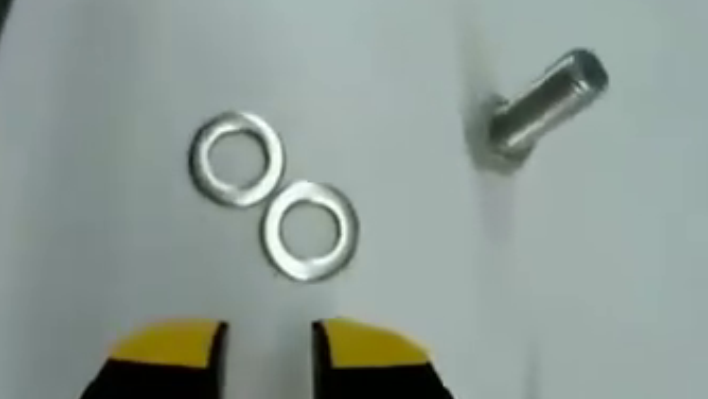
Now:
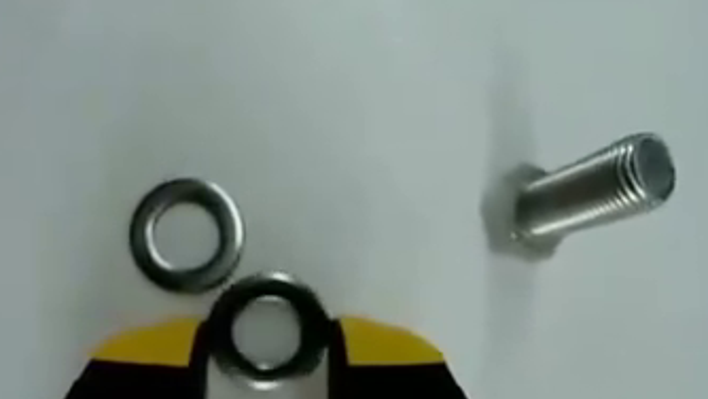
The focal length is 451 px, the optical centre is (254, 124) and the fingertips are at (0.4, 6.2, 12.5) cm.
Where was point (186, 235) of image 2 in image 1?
[236, 158]
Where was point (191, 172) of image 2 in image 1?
[235, 110]
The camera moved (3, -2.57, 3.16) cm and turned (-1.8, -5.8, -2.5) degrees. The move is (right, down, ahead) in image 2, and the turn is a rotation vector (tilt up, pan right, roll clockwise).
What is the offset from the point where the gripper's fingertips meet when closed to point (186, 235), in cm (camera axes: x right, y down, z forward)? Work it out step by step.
Same point in image 1: (236, 158)
Lens distortion: small
Corrected for the turn = (236, 158) rotated by (1.8, 5.8, 2.5) degrees = (281, 144)
Shift in x = 281 - 186 = 95 px
Pixels from centre = 281 - 254 = 27 px
Depth = (focal length × move right - pixels from centre × move ahead) / shift = (451 × 3 - 27 × 3.16) / 95 = (1353 - 85.32) / 95 = 1267.68 / 95 = 13.3 cm
Right of the camera ≈ -2.1 cm
Down from the camera ≈ 3.4 cm
From the fingertips = (right, down, depth) - fingertips = (-2.1, 3.4, 13.3) - (0.4, 6.2, 12.5) = (-2.5, -2.8, 0.8) cm
If I closed now, would that point be between the fingertips? no
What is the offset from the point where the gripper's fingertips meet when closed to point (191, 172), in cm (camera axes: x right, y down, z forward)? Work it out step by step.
Same point in image 1: (235, 110)
Lens distortion: small
Corrected for the turn = (235, 110) rotated by (1.8, 5.8, 2.5) degrees = (282, 96)
Shift in x = 282 - 191 = 91 px
Pixels from centre = 282 - 254 = 28 px
Depth = (focal length × move right - pixels from centre × move ahead) / shift = (451 × 3 - 28 × 3.16) / 91 = (1353 - 88.48) / 91 = 1264.52 / 91 = 13.9 cm
Right of the camera = (x - centre x) × depth / focal length = (191 - 254) × 13.9 / 451 = -1.9 cm
Down from the camera = (y - centre y) × depth / focal length = (172 - 124) × 13.9 / 451 = 1.5 cm
From the fingertips = (right, down, depth) - fingertips = (-1.9, 1.5, 13.9) - (0.4, 6.2, 12.5) = (-2.3, -4.7, 1.4) cm
If I closed now, would that point be between the fingertips? no
